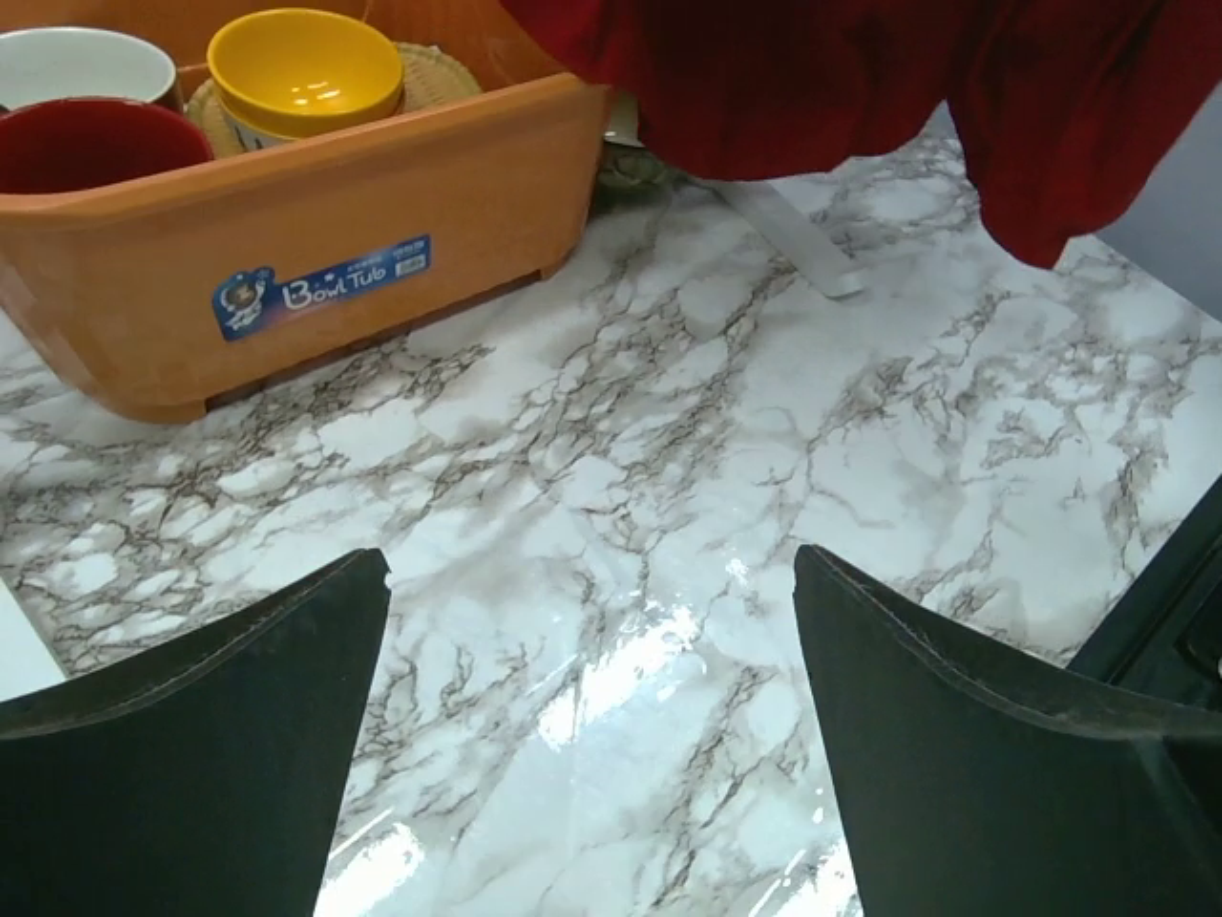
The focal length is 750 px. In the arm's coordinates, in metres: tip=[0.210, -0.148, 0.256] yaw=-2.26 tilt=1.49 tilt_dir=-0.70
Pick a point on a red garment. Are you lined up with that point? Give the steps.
Red garment: at (1072, 94)
Going straight down, the gripper lands at: (525, 809)
Gap right in the picture ~ 0.253 m
Gap up in the picture ~ 0.311 m
Picture right, in the arm's axes = (cos(yaw), sin(yaw)) = (cos(-2.26), sin(-2.26)) = (-0.636, -0.772)
Picture up, in the arm's axes = (-sin(yaw), cos(yaw)) = (0.772, -0.636)
Move = gap right * picture right + gap up * picture up = 0.253 * (-0.636, -0.772) + 0.311 * (0.772, -0.636) = (0.079, -0.393) m
Target = tip + move = (0.210, -0.148) + (0.079, -0.393) = (0.289, -0.541) m
Length of the move = sqrt(0.079**2 + (-0.393)**2) = 0.401 m
Lined up (within 0.02 m)? 0.401 >= 0.02, so no
